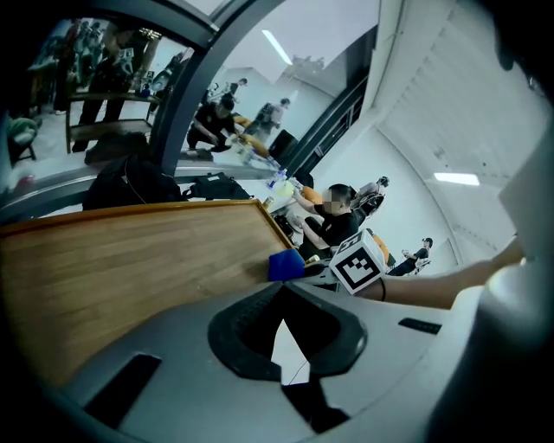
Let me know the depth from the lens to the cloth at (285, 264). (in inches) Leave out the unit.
10.9
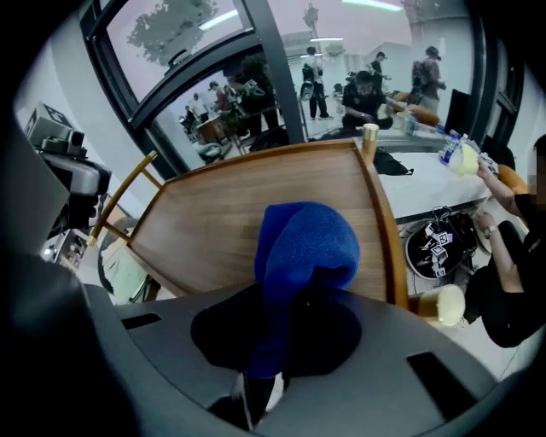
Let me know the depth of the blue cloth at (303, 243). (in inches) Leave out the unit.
3.3
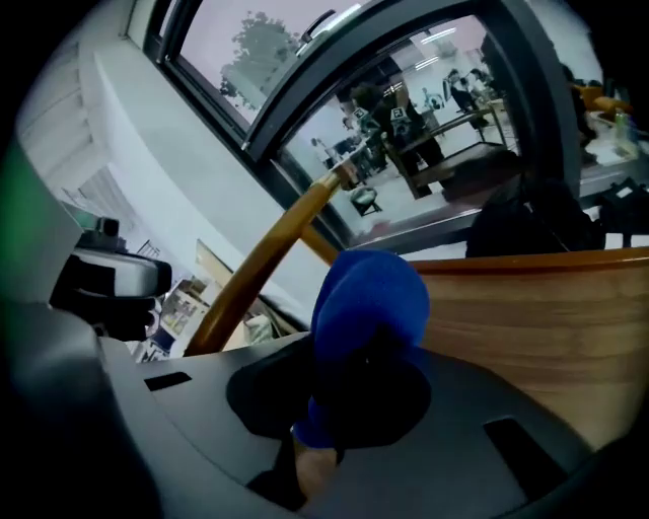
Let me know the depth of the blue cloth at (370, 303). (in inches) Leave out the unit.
3.2
